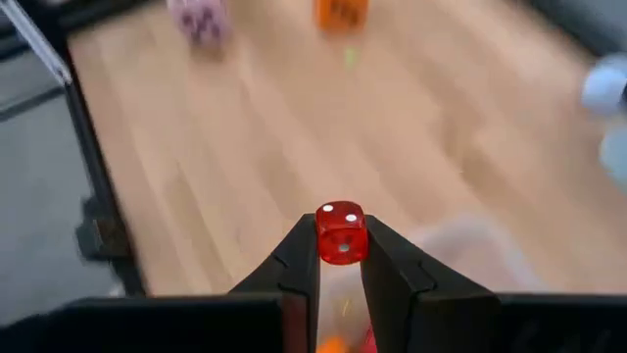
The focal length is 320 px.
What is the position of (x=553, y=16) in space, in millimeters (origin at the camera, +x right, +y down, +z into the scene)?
(397, -262, 521)

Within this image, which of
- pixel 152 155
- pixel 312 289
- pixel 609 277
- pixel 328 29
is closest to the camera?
pixel 312 289

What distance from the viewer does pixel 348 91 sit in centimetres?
49.2

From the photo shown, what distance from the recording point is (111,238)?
15.34 inches

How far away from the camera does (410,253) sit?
0.076 meters

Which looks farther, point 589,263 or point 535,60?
point 535,60

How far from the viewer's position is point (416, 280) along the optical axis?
6.4 centimetres

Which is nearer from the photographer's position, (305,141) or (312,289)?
(312,289)

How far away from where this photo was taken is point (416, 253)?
0.076 meters

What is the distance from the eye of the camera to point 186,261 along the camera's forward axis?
1.338 ft

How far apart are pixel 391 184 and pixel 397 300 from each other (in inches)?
14.60

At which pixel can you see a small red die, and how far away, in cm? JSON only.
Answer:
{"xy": [341, 233], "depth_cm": 8.9}

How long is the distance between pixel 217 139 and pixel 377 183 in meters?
0.241

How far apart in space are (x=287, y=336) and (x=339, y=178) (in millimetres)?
398

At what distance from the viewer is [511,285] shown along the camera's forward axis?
37.3 cm

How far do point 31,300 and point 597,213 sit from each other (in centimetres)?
160.3

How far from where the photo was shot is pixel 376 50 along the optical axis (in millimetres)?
519

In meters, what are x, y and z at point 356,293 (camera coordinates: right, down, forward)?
(0.052, 0.142, 0.380)
